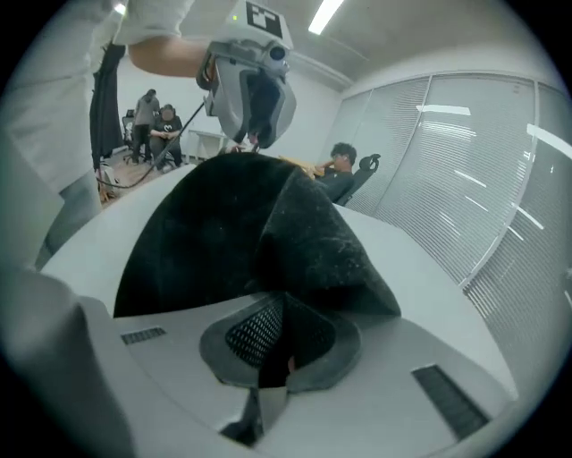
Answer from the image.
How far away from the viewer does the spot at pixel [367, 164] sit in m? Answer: around 0.99 metres
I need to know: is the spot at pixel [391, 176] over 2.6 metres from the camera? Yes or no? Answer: no
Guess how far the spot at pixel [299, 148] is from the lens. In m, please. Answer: around 2.79 metres
